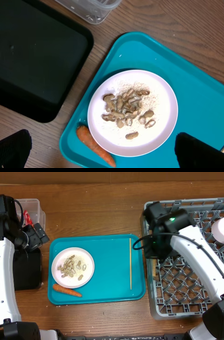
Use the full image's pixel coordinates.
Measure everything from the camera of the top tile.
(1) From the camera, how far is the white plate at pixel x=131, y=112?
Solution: 29.2 cm
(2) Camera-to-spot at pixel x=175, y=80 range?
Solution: 32.9 cm
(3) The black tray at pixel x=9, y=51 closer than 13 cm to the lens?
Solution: no
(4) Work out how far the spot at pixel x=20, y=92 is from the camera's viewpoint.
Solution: 28.6 cm
